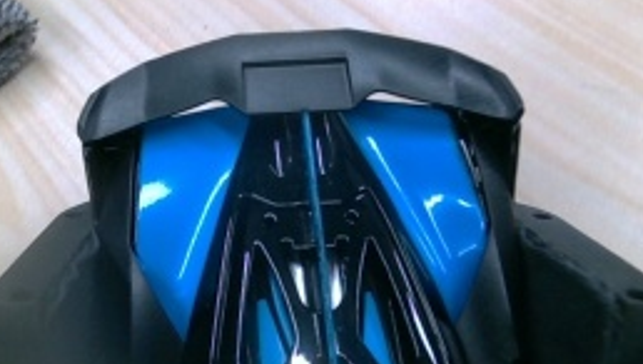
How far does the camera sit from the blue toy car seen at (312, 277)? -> About 2.9 in.
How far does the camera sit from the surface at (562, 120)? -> About 5.9 in.
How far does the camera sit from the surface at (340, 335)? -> About 2.9 in.
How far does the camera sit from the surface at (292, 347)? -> About 2.9 in.
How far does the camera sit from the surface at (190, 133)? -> About 3.0 in.
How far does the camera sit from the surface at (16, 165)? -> About 5.1 in.
